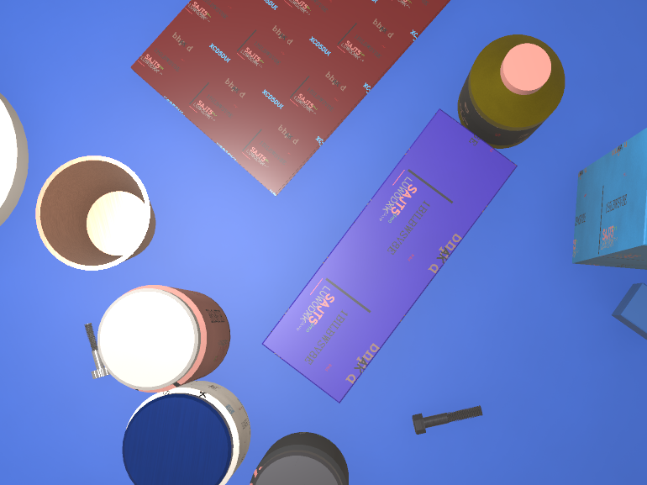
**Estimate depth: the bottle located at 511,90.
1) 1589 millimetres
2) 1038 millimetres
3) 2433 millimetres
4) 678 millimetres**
4

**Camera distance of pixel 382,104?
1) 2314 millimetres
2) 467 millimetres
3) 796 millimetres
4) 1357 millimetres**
3

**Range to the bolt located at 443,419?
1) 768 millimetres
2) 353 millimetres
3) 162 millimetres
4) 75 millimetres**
1

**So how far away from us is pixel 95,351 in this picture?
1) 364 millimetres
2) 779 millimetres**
2

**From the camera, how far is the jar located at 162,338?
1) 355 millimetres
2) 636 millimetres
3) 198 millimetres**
2

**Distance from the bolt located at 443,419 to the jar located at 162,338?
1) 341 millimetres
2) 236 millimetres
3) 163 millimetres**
2

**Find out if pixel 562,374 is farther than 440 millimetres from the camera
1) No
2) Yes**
2

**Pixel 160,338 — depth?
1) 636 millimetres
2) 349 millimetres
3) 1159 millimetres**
1

